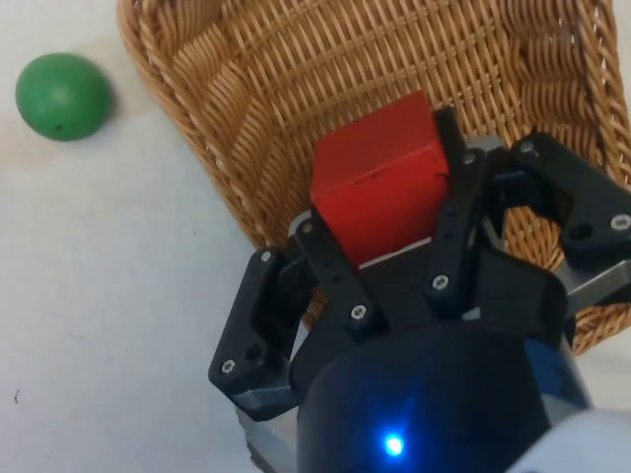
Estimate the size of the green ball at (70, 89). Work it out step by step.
Real size ≈ 4.4 cm
Edge pixels: (32, 128), (95, 65)
Size in the image = √((95 - 32)² + (128 - 65)²) = 89 px
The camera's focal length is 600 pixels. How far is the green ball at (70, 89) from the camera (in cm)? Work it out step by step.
Depth = focal length · real size / size in the image = 600 · 4.4 / 89 = 29.7 cm
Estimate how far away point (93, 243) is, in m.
0.38
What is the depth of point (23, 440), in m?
0.47
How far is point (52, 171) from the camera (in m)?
0.35
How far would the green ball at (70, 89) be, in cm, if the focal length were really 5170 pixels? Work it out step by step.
Depth = focal length · real size / size in the image = 5170 · 4.4 / 89 = 255.6 cm
